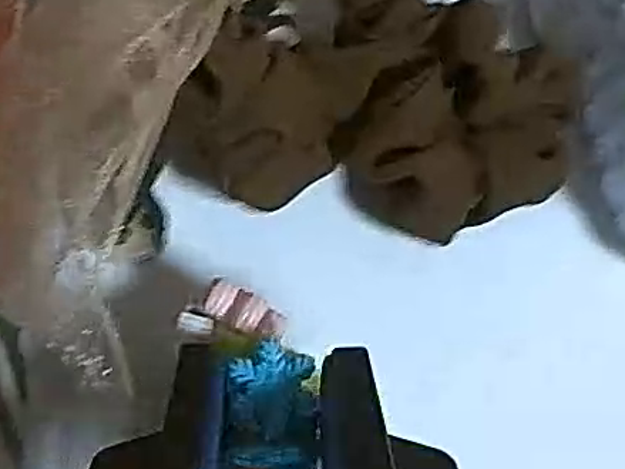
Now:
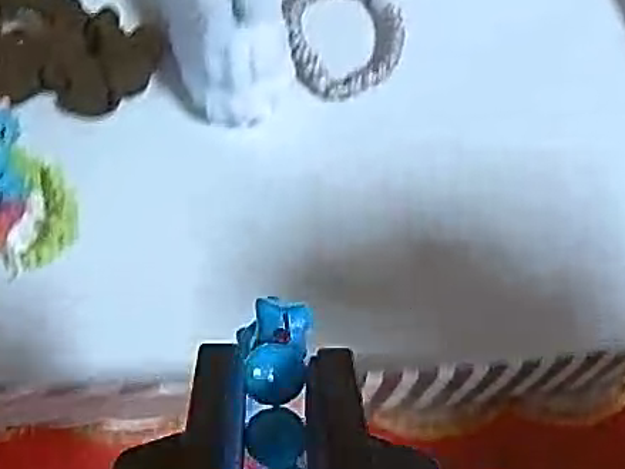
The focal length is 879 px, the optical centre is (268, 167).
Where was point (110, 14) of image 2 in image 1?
[497, 28]
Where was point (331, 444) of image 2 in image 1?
on the gripper
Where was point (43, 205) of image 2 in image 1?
hidden
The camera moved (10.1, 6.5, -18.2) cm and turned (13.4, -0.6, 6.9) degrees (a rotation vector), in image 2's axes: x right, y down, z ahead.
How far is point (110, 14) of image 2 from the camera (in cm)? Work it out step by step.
In image 1: (497, 28)
Lens distortion: too large to triangulate
Estimated depth ~ 33.2 cm
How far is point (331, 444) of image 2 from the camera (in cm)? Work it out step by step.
In image 1: it moves with the camera, so can't triangulate
Estimated depth ~ 9.4 cm
